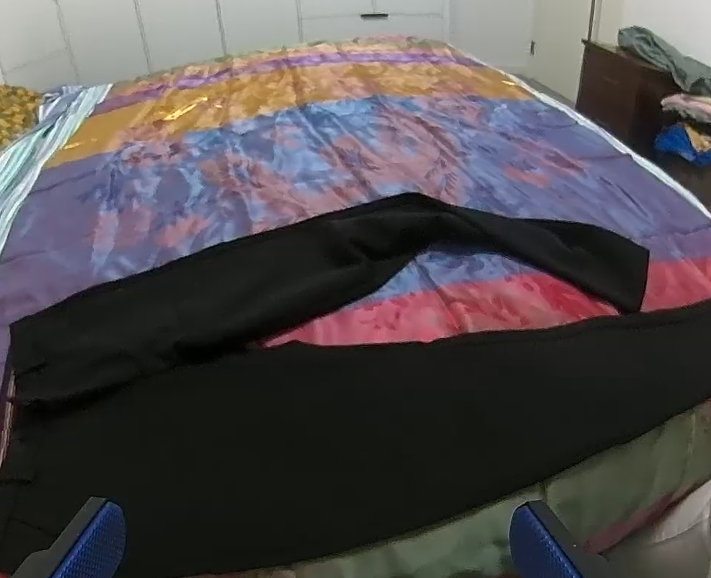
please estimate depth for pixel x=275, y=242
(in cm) Estimated at 58.8 cm.
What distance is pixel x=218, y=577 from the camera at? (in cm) I'd estimate 28.0 cm.
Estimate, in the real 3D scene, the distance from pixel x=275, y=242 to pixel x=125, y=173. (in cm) About 43.2 cm, straight-line.
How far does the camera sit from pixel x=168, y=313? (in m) 0.481 m or so.
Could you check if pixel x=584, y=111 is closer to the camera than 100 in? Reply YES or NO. YES.
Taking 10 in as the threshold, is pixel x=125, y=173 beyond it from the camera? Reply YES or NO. YES.
